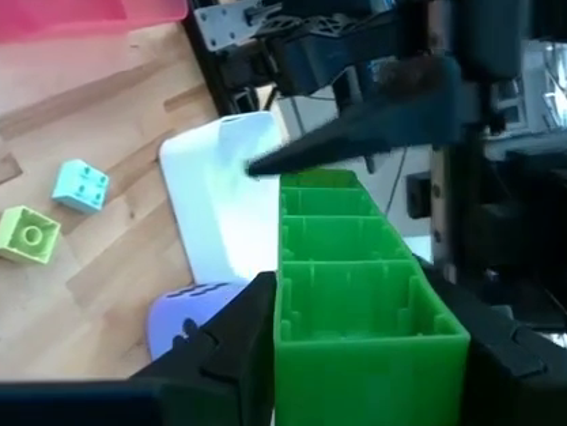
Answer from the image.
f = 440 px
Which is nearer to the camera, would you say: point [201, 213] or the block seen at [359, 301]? block seen at [359, 301]
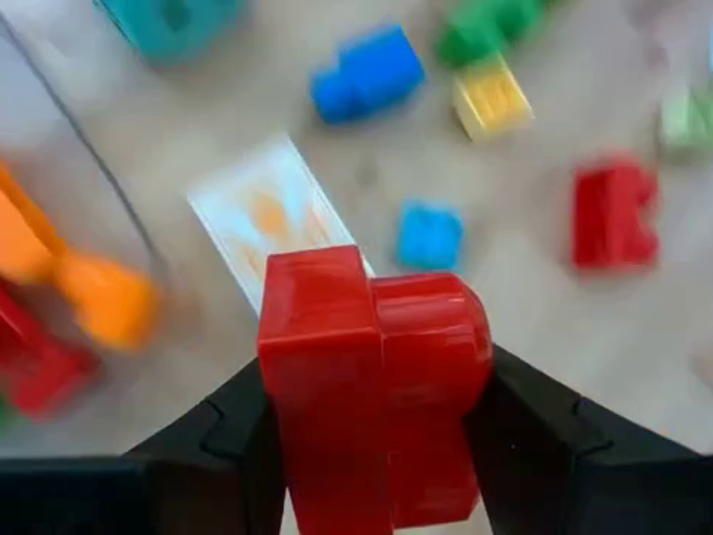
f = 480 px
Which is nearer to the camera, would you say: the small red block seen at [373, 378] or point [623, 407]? small red block seen at [373, 378]
